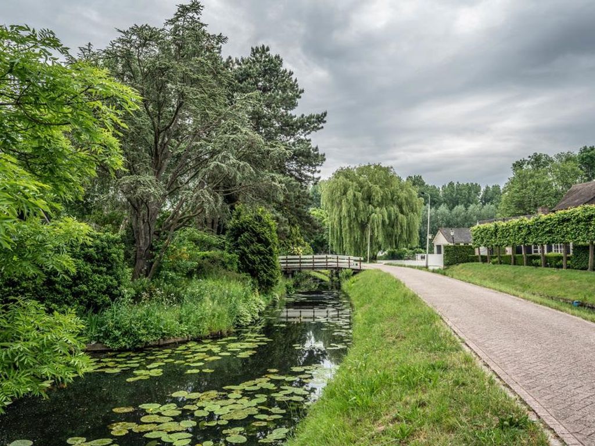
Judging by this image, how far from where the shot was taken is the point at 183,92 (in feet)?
42.2

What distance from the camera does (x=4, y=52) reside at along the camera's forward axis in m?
3.24

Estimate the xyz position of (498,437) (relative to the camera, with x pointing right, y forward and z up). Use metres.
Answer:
(1.74, 3.21, -1.86)

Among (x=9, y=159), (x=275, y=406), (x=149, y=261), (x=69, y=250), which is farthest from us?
(x=149, y=261)

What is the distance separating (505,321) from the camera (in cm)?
827

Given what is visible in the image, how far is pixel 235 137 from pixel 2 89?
10.1 m

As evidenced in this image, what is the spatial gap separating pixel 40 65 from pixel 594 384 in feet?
22.5

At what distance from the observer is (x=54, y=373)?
11.1ft

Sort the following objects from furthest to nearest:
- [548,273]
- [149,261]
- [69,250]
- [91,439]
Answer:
1. [548,273]
2. [149,261]
3. [69,250]
4. [91,439]

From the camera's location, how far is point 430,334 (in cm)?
689

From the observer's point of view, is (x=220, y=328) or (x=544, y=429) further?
(x=220, y=328)

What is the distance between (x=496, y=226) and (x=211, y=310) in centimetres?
2615

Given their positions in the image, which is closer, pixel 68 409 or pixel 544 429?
pixel 544 429

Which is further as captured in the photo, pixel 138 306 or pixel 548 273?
pixel 548 273

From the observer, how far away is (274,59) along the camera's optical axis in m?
25.5

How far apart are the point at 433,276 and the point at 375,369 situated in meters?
16.5

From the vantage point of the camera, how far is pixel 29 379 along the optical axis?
3244mm

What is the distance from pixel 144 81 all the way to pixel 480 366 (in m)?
13.1

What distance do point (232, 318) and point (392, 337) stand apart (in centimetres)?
564

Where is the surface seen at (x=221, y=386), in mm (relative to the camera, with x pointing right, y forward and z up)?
(-1333, 6520, -2876)

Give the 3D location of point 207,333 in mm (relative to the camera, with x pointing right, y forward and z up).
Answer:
(-2520, 10406, -3107)

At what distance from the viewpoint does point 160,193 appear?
1205 cm

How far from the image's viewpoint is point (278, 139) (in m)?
24.0
